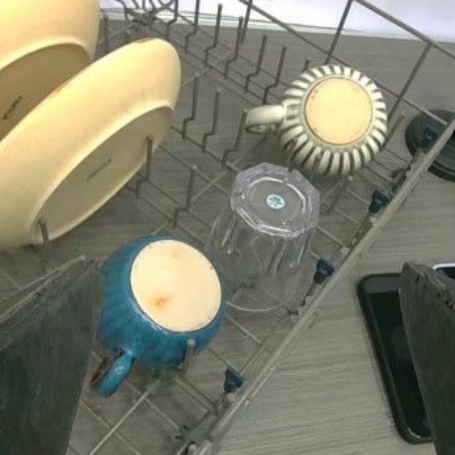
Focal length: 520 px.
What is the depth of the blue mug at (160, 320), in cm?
32.1
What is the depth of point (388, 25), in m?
0.776
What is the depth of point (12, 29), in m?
0.309
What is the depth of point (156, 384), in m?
0.360
